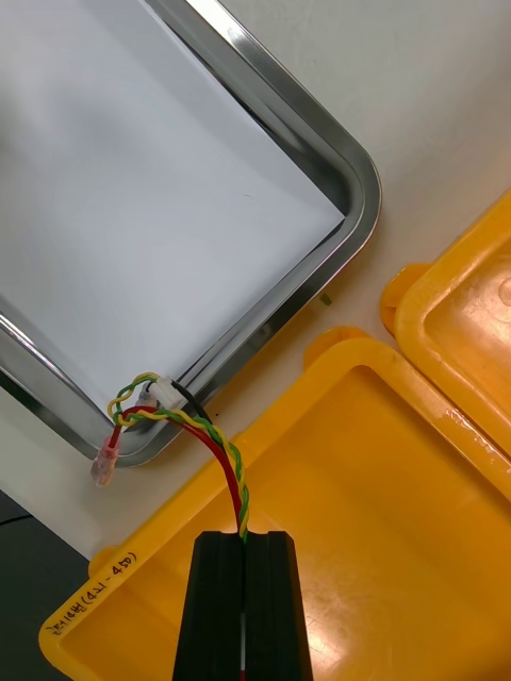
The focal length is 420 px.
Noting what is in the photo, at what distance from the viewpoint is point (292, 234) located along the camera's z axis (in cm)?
26.3

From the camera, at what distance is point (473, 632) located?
1.079 feet

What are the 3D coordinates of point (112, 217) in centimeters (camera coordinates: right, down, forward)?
(-8.7, -7.9, 27.1)

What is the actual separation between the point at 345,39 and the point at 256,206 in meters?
0.106

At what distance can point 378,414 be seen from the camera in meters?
0.291

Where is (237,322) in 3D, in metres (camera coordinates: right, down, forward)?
(-0.006, -0.011, 0.277)

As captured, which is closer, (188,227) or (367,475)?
(188,227)

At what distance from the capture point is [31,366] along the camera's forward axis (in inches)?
11.22

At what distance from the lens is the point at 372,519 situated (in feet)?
1.020

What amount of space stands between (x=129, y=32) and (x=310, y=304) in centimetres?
19.6

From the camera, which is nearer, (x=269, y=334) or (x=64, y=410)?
(x=269, y=334)

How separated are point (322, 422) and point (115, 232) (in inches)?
7.48

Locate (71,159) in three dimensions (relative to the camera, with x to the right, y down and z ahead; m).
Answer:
(-0.111, -0.115, 0.264)

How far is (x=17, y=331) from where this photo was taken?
0.293 m

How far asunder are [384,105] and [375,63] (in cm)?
2.4

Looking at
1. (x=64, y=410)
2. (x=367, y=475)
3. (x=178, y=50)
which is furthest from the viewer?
(x=367, y=475)

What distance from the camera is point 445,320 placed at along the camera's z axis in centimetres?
27.2

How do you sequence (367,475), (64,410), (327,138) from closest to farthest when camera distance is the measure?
(327,138), (64,410), (367,475)

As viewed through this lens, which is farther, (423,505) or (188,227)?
(423,505)

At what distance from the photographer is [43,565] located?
856 mm

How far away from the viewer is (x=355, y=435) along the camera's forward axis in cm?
29.6

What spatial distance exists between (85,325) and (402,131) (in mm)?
238

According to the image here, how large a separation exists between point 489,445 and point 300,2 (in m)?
0.268
